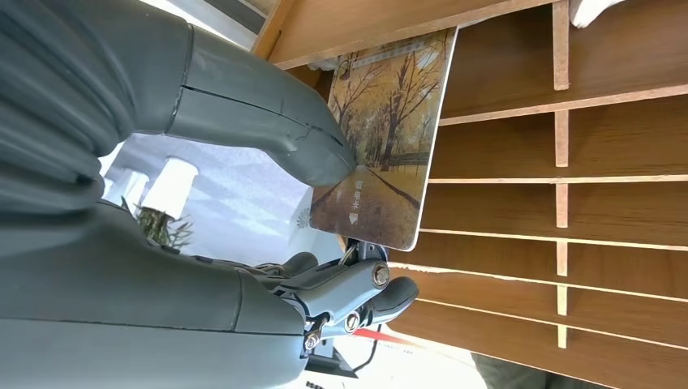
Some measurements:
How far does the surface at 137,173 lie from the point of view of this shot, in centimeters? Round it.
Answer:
338 centimeters
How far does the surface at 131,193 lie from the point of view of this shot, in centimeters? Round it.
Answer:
331 centimeters
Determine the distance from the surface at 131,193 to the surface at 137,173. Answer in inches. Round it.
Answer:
8 inches
